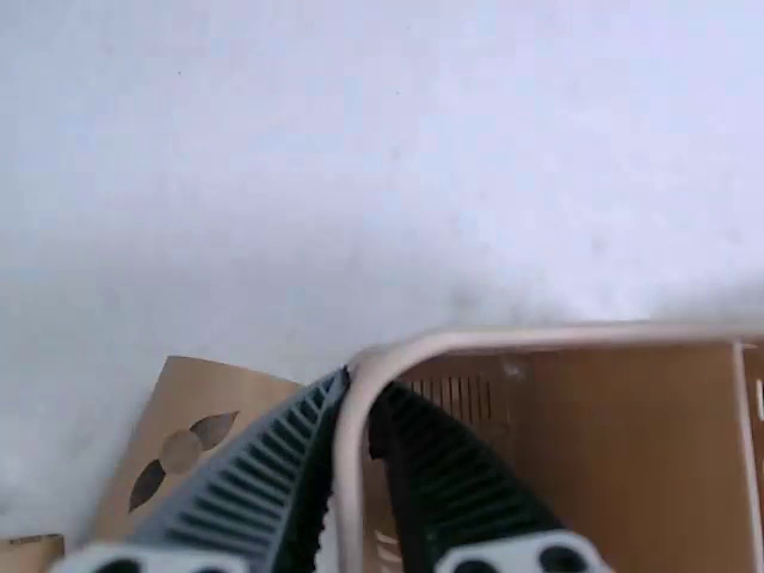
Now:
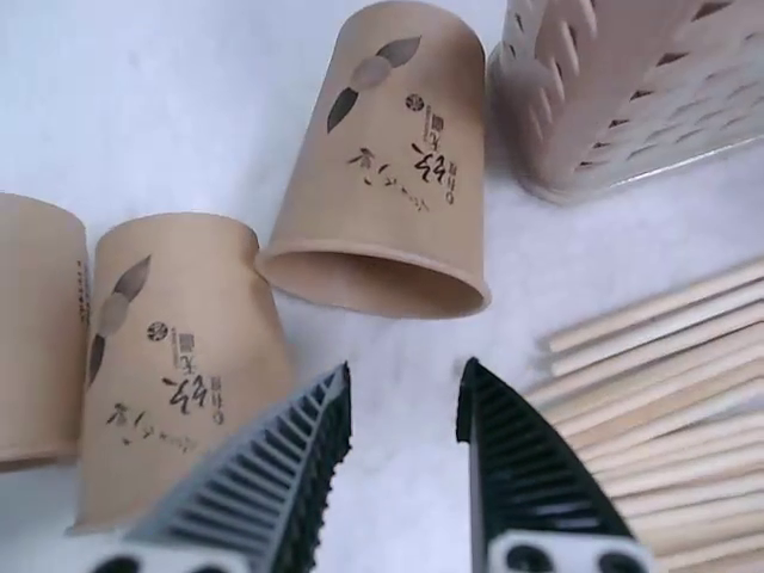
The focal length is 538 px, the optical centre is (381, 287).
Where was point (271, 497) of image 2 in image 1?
on the gripper
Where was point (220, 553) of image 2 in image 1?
on the gripper
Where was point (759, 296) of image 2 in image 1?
out of view
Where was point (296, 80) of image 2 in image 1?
[167, 329]
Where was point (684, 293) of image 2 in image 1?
out of view
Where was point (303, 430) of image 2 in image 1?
on the gripper
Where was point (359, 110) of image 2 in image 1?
hidden
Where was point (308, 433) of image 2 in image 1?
on the gripper
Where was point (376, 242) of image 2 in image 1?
out of view
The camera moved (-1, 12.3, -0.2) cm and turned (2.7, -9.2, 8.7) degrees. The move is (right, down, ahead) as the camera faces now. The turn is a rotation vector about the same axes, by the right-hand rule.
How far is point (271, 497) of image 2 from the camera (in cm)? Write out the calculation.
Match in image 1: it moves with the camera, so can't triangulate
Depth ≈ 8.9 cm
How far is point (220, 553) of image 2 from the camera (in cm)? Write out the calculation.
Match in image 1: it moves with the camera, so can't triangulate
Depth ≈ 7.6 cm
